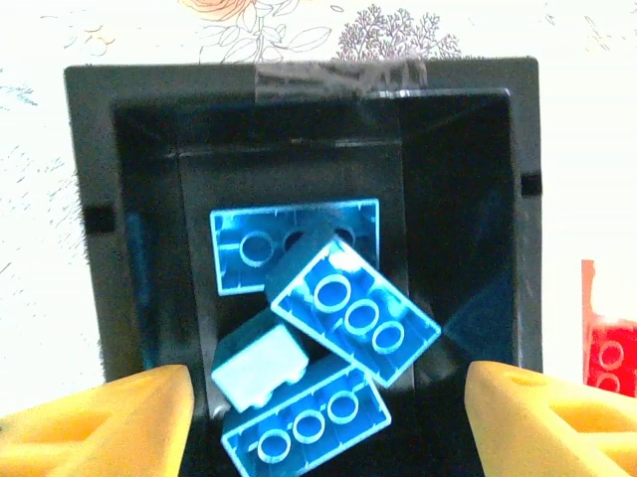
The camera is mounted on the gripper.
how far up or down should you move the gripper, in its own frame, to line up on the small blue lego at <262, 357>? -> down: 3cm
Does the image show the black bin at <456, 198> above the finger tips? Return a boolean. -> true
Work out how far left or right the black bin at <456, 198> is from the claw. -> right: 5cm
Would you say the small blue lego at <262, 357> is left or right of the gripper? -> left
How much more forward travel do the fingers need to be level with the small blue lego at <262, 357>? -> 4cm
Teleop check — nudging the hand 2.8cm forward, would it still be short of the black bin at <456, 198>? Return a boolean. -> true
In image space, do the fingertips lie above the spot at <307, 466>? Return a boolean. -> true
